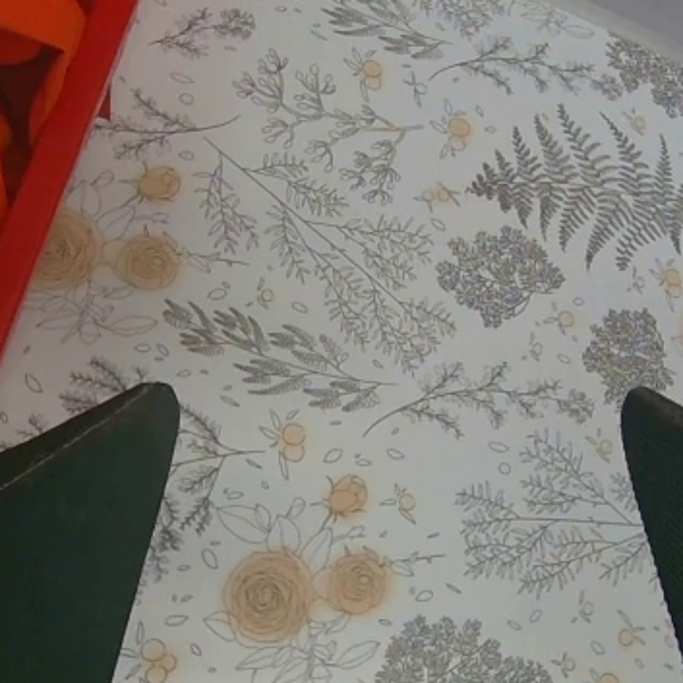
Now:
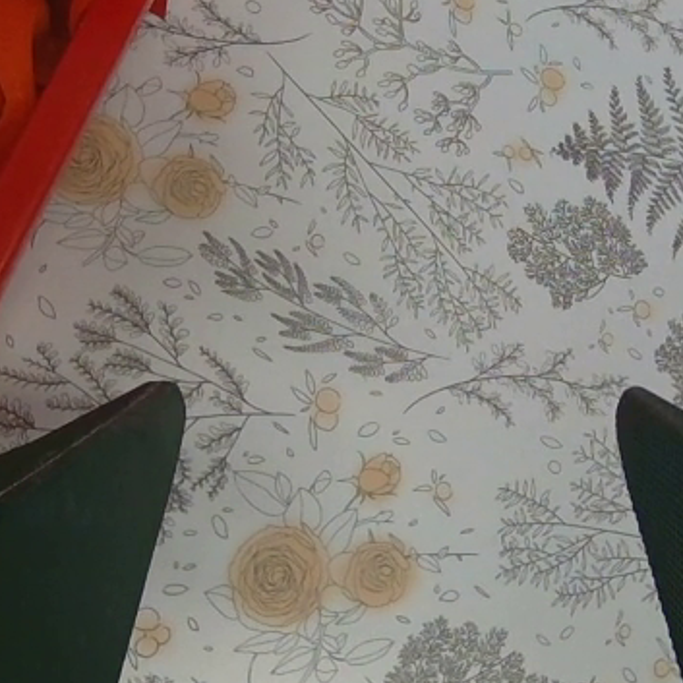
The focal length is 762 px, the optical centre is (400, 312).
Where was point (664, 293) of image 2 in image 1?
[583, 301]
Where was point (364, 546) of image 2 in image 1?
[342, 560]
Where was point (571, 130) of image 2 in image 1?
[481, 169]
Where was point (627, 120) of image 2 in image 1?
[531, 155]
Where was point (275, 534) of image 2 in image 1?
[261, 560]
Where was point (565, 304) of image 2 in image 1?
[496, 323]
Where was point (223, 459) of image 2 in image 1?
[206, 498]
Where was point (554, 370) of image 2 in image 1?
[493, 382]
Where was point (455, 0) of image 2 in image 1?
[364, 70]
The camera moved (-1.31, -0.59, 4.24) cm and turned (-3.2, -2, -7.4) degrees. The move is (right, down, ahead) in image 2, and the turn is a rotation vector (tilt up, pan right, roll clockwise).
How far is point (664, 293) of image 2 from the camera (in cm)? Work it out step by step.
Match in image 1: (583, 301)
Lens distortion: small
Corrected for the turn = (583, 301) rotated by (3.2, 2, 7.4) degrees = (614, 284)
Shift in x = 614 - 664 = -50 px
Pixels from centre = 614 - 400 = 214 px
Depth = (focal length * move right - pixels from centre * move ahead) / shift = (762 * (-1.31) - 214 * 4.24) / (-50) = (-998.22 - 907.36) / (-50) = -1905.58 / (-50) = 38.1 cm
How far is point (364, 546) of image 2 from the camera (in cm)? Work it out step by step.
Match in image 1: (342, 560)
Lens distortion: small
Corrected for the turn = (342, 560) rotated by (3.2, 2, 7.4) degrees = (341, 506)
Shift in y = 506 - 546 = -40 px
Pixels from centre = 506 - 312 = 194 px
Depth = (focal length * move down - pixels from centre * move ahead) / shift = (762 * (-0.59) - 194 * 4.24) / (-40) = (-449.58 - 822.56) / (-40) = -1272.14 / (-40) = 31.8 cm
